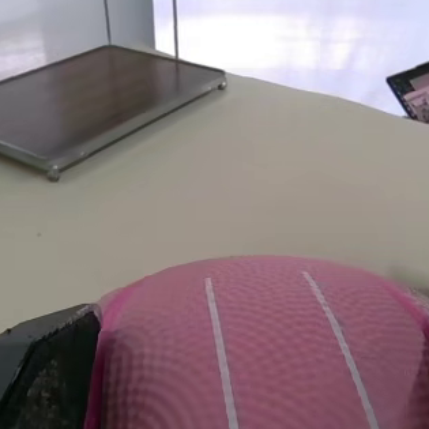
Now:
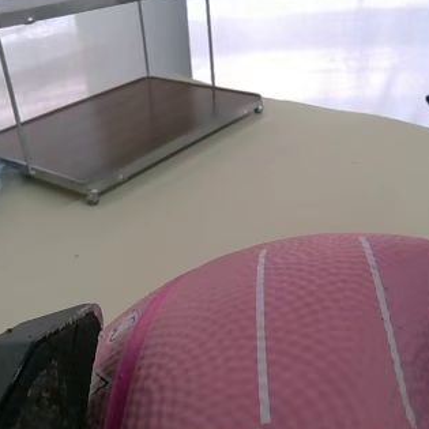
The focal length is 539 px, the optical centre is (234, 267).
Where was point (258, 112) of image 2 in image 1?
[221, 89]
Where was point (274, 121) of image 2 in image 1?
[237, 99]
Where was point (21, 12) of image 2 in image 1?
out of view
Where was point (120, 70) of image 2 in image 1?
[80, 34]
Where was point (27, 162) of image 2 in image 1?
out of view
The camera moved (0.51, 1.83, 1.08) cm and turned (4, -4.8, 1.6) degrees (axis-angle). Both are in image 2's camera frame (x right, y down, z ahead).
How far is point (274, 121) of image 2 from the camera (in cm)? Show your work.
Match in image 1: (237, 99)
Lens distortion: small
Corrected for the turn = (237, 99) rotated by (-4, 4.8, -1.6) degrees = (278, 138)
Disparity in y = 138 - 121 = 17 px
Pixels from centre = 138 - 267 = -129 px
Depth = (focal length * move down - pixels from centre * move ahead) / disparity = (539 * 1.83 - (-129) * 1.08) / 17 = (986.37 - (-139.32)) / 17 = 1125.69 / 17 = 66.2 cm
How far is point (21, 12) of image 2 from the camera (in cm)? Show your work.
Match in image 1: out of view, so can't triangulate
Estimated depth ≈ 46.5 cm
